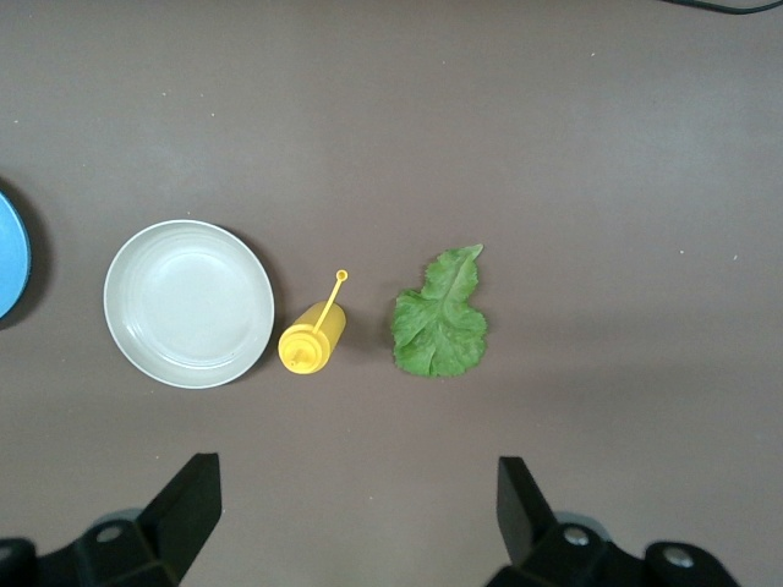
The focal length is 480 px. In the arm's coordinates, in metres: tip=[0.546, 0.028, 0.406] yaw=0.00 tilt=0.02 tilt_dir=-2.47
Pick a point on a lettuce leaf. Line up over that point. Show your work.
Lettuce leaf: pixel (443, 316)
Where the gripper would land: (386, 302)
Offset right in the picture ≈ 0.066 m
Offset up in the picture ≈ -0.014 m
Picture right, in the arm's axes = (cos(yaw), sin(yaw)) = (cos(0.00), sin(0.00)) = (1.000, 0.000)
Picture up, in the arm's axes = (-sin(yaw), cos(yaw)) = (0.000, 1.000)
Move = offset right × picture right + offset up × picture up = 0.066 × (1.000, 0.000) + (-0.014) × (0.000, 1.000) = (0.066, -0.014) m
Goal = tip + move = (0.546, 0.028) + (0.066, -0.014) = (0.612, 0.014) m
Length of the move = √(0.066² + (-0.014)²) = 0.067 m
Lined up already (within 0.02 m)? 0.067 ≥ 0.02, so no
